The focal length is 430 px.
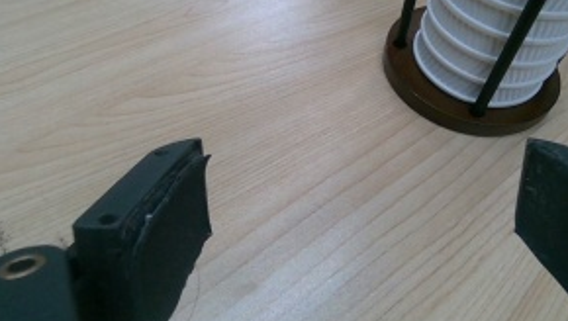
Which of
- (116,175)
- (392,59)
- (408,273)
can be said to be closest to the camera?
(408,273)

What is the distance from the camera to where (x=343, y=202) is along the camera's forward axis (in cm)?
20.5

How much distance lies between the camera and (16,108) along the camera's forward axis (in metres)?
0.23

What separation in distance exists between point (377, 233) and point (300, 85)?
0.327 ft

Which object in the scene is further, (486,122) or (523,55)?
(486,122)

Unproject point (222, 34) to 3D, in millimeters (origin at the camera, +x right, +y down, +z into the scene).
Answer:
(-39, -81, 271)

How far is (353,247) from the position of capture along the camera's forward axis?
0.630 feet

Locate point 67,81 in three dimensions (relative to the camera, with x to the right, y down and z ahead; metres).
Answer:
(-0.121, -0.045, 0.246)

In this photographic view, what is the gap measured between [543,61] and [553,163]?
0.487 feet

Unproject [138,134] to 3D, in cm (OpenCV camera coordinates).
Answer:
(-7.5, -1.4, 22.6)

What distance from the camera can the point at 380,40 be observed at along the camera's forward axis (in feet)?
0.89

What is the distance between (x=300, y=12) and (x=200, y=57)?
0.256ft

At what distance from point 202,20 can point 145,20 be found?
3.6 cm

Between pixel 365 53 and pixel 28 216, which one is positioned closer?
pixel 28 216

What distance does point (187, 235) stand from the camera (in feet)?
0.29

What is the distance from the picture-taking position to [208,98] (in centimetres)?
24.1

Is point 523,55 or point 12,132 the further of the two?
point 12,132

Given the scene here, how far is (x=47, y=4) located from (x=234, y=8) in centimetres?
12.0

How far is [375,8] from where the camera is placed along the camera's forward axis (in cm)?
29.1

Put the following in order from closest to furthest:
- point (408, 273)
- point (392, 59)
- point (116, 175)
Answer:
point (408, 273)
point (116, 175)
point (392, 59)

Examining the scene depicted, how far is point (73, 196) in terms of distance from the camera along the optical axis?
20.5 centimetres

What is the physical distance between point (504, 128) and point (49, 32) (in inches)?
10.83

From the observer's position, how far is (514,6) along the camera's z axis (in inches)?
6.91
